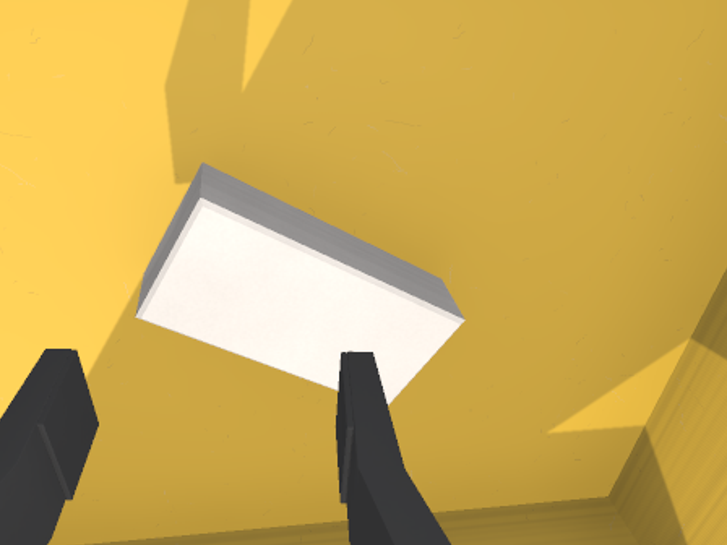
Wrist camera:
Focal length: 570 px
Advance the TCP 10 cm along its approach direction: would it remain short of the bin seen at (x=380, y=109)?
No.
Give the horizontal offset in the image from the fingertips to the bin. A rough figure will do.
Roughly 3 cm to the right.
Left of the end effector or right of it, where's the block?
Right.
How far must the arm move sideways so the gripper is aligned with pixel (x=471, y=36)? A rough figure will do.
My estimate is 5 cm to the right.
